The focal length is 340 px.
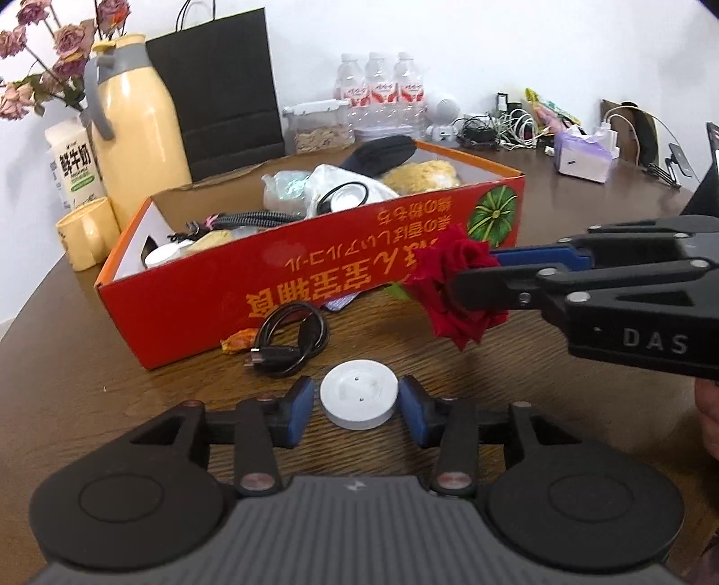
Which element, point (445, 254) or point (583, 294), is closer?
point (583, 294)

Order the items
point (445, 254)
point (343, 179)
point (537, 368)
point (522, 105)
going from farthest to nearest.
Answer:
point (522, 105) > point (343, 179) > point (537, 368) > point (445, 254)

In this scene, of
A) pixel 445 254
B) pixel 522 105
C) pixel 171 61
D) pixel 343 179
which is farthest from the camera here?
pixel 522 105

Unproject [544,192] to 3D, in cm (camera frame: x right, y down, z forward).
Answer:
(27.4, -15.8, 41.8)

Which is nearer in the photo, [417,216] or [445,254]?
[445,254]

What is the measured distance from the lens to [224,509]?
4.7 cm

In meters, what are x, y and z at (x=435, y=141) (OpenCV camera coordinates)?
(0.176, -0.363, 0.689)

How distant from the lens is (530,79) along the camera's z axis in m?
0.686

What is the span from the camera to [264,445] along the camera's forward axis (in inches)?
2.95

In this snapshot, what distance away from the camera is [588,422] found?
141 millimetres

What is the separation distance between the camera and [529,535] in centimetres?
3.8

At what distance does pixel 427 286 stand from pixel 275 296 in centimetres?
9.7

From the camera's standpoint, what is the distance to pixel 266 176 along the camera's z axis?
342mm

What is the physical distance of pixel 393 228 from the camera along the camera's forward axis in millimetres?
214

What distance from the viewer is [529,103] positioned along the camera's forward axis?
691 mm

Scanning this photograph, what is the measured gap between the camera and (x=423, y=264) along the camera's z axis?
16.0cm

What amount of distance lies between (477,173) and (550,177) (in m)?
0.299

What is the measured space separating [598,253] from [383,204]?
0.419 feet

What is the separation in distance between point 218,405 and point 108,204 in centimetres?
39.6

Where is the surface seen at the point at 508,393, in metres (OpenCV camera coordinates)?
(0.082, 0.050, 0.164)

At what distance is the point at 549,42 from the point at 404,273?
967 mm

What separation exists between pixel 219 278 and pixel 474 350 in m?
0.156

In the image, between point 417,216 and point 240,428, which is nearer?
point 240,428
